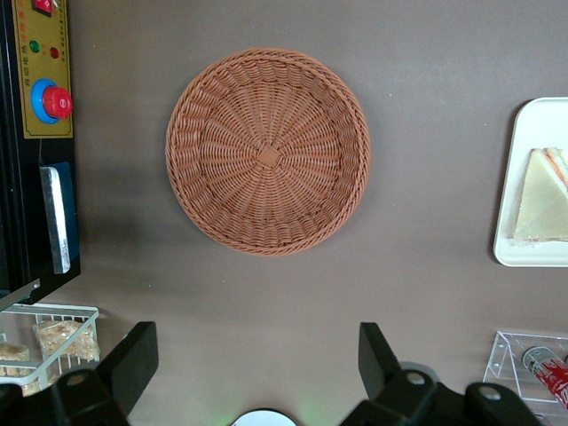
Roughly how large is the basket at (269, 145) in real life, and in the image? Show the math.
Real size ≈ 28.9 cm
Edges: (268, 49), (268, 255)
Size in pixels = 255 - 49 = 206 px
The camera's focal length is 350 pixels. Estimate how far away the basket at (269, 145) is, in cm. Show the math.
Distance from the camera = focal length · real size / size in pixels = 350 · 28.9 / 206 = 49.1 cm
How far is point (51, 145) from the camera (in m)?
0.48
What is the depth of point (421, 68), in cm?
49.6
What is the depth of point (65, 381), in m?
0.10
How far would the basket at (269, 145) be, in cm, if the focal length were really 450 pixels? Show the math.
Distance from the camera = focal length · real size / size in pixels = 450 · 28.9 / 206 = 63.1 cm
